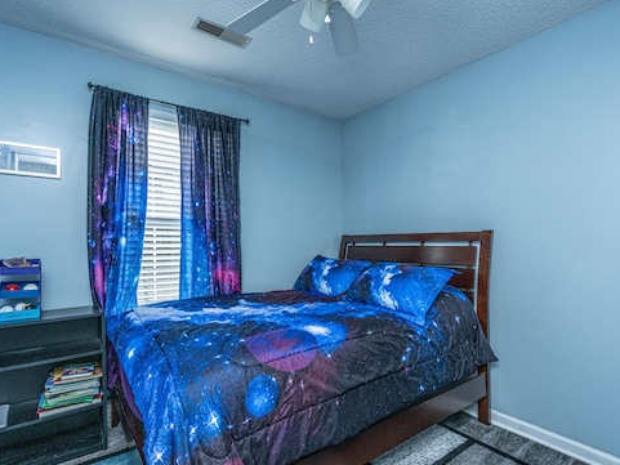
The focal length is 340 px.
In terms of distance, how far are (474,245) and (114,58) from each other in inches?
121

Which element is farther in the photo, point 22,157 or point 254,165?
point 254,165

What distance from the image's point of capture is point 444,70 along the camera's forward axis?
2.79 metres

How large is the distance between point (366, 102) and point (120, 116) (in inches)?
86.8

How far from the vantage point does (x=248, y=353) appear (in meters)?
1.42

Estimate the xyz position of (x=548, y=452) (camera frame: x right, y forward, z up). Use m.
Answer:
(1.46, 2.04, -1.35)

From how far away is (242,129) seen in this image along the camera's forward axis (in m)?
3.19

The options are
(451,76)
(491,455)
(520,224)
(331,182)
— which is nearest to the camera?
(491,455)

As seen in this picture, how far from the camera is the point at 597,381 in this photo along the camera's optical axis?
1978 millimetres

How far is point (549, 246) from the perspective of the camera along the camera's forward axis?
87.0 inches

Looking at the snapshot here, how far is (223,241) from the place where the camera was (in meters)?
2.91

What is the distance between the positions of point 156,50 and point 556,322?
3316 millimetres

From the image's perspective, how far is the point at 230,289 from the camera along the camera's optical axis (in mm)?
2934

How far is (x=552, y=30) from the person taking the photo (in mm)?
2263

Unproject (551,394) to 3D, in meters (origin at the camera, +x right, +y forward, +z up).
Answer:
(1.54, 2.15, -1.05)

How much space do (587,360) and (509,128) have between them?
5.20 feet

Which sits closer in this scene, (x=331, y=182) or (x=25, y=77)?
(x=25, y=77)

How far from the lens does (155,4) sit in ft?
6.60

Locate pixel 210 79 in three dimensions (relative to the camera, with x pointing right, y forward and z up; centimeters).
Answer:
(-86, 294, 131)

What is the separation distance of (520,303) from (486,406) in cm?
77

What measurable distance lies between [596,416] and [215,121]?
11.1ft

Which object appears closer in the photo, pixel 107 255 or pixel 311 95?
pixel 107 255

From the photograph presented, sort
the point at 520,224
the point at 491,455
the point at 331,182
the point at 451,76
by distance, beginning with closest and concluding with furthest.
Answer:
the point at 491,455
the point at 520,224
the point at 451,76
the point at 331,182
